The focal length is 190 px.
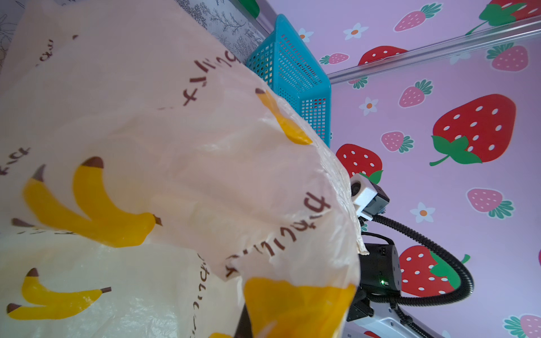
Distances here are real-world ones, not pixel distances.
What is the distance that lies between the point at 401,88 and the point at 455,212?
41.3 centimetres

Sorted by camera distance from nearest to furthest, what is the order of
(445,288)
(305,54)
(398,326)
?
(398,326) < (305,54) < (445,288)

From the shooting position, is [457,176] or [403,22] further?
[457,176]

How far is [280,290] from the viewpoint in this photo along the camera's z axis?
0.198ft

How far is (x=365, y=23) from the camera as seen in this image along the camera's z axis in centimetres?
50.9

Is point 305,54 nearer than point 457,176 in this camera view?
Yes

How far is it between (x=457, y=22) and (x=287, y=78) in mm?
465

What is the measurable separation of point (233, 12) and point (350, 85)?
21.42 inches

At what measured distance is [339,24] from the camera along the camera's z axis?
0.511 meters

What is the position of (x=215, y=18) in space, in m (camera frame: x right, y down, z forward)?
(-0.090, -0.285, 0.361)

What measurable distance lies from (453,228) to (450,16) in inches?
21.93

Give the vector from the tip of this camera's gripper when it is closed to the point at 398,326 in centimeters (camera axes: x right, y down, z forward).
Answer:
(19.4, 14.8, 17.3)

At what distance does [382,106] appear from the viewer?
0.692 metres

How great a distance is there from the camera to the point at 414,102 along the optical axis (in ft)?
2.092

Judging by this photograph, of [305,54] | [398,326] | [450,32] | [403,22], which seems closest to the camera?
[398,326]

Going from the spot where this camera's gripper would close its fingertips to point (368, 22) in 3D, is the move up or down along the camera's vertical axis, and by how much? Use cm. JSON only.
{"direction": "up", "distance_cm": 44.0}

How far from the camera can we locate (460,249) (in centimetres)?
57.8

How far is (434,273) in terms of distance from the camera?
614 millimetres

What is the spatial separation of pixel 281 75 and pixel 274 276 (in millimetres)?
562

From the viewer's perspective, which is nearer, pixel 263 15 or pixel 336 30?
pixel 263 15

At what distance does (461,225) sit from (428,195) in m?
0.112

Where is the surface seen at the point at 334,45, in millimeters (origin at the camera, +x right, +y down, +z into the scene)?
(227, -390, 597)

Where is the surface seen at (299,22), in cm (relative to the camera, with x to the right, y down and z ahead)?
(9.8, -38.8, 50.6)

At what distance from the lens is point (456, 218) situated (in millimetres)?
581

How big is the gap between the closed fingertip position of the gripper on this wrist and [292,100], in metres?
0.617

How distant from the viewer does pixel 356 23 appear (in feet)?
1.669

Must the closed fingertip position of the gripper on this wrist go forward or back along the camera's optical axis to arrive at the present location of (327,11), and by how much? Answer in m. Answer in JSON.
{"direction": "forward", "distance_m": 0.379}
